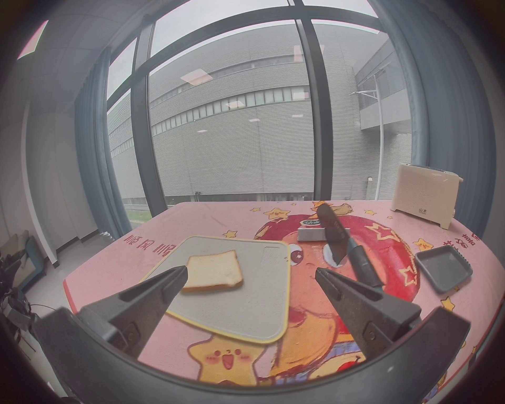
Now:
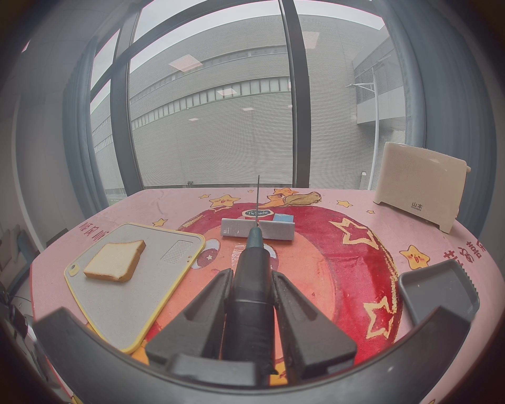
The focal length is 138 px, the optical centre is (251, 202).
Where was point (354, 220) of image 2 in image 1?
[380, 224]
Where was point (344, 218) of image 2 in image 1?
[373, 223]
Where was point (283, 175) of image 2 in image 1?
[305, 186]
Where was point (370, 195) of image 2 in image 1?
[387, 204]
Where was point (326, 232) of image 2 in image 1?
[365, 233]
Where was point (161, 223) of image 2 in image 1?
[232, 234]
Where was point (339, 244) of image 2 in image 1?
[376, 240]
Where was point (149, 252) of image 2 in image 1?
[245, 259]
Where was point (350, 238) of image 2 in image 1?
[381, 236]
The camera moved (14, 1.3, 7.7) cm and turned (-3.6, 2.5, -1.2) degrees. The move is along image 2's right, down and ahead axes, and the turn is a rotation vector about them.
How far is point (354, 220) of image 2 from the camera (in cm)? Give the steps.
In image 1: (380, 224)
Lens distortion: too large to triangulate
Depth by eye ~ 23.8 cm
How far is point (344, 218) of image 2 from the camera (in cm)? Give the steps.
In image 1: (373, 223)
Lens distortion: too large to triangulate
Depth by eye ~ 24.8 cm
